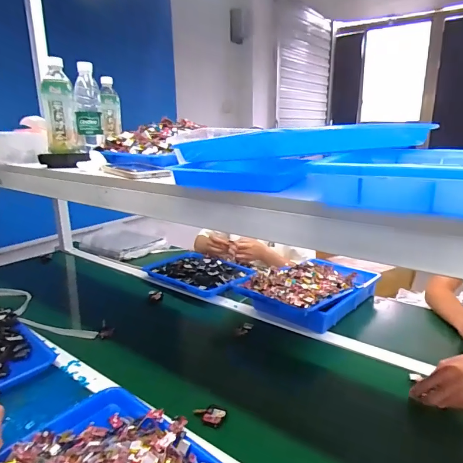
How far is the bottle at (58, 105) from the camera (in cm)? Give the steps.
Endpoints: (52, 56), (61, 153)
Real size ≈ 21.2 cm
Size in the image = √((61 - 52)² + (153 - 56)²) = 97 px
Focal length ≈ 370 px
Depth = focal length · real size / size in the image = 370 · 21.2 / 97 = 80.9 cm
